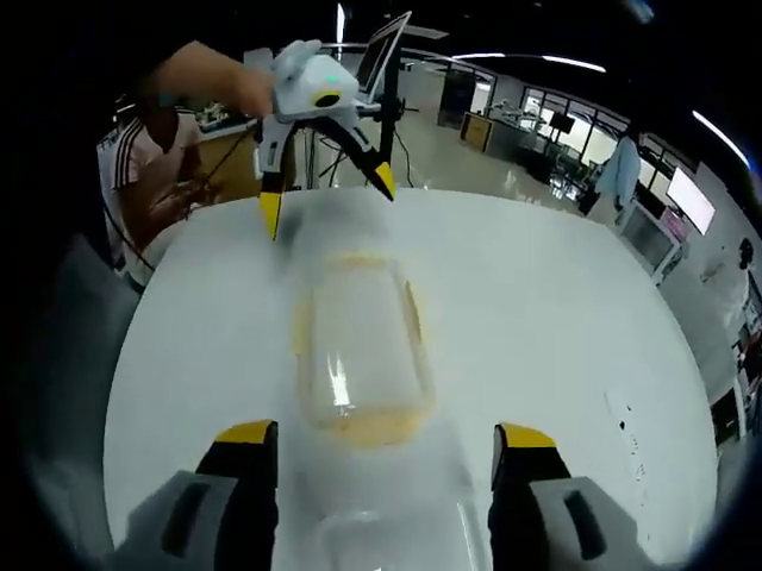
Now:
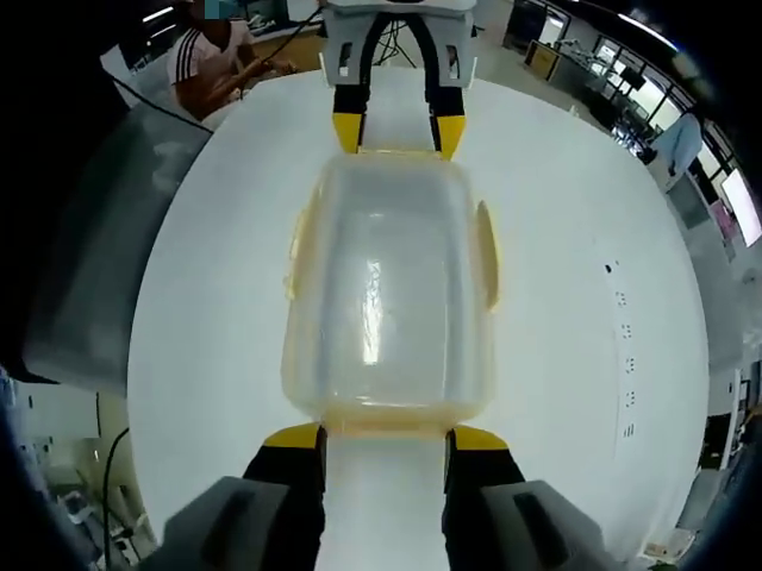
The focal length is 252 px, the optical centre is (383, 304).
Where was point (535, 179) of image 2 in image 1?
[546, 355]
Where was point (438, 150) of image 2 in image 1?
moved
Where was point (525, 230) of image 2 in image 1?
hidden
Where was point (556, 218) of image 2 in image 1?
[573, 403]
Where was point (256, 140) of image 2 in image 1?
[184, 341]
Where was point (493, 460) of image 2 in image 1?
on the gripper
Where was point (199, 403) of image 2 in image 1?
out of view
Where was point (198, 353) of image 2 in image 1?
out of view
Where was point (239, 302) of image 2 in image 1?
out of view
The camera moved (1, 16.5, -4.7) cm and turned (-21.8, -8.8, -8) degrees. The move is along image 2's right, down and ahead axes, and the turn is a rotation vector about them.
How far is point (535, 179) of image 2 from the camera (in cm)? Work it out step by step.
Match in image 1: (546, 355)
Lens distortion: too large to triangulate
Depth: about 25.7 cm
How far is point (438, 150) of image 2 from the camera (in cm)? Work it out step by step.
Match in image 1: it moved, so can't triangulate
Depth: about 15.9 cm
